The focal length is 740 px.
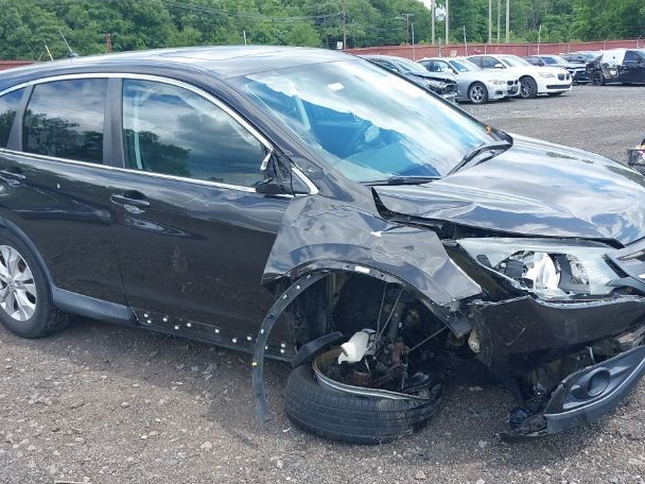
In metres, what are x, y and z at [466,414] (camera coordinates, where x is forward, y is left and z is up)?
(3.70, -0.73, -0.88)

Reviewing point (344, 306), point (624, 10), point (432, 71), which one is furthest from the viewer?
point (624, 10)

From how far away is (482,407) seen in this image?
376 centimetres

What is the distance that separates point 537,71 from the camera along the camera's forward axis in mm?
24136

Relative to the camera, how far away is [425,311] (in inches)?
139

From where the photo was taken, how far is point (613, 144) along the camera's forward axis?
470 inches

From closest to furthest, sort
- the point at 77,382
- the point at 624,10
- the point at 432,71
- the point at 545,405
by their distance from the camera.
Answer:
the point at 545,405
the point at 77,382
the point at 432,71
the point at 624,10

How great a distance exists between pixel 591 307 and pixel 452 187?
0.89m

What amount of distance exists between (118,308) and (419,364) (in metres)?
1.88

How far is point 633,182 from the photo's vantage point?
12.8 feet

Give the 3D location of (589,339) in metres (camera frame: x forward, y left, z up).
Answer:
(3.02, -1.11, -0.40)

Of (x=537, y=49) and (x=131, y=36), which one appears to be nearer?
(x=537, y=49)

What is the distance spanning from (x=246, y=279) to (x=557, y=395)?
163 cm

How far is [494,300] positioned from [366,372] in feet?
2.80

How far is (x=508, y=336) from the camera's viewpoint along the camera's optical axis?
303cm

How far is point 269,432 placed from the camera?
370cm

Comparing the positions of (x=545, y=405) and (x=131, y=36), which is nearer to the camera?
(x=545, y=405)

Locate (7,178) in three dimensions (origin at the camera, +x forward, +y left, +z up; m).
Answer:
(4.74, 2.00, 0.40)

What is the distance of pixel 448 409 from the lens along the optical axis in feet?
12.4

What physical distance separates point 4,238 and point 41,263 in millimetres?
395

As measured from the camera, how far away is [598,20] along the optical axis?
69.4 metres

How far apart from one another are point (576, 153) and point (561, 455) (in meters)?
1.89

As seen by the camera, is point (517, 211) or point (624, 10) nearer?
point (517, 211)
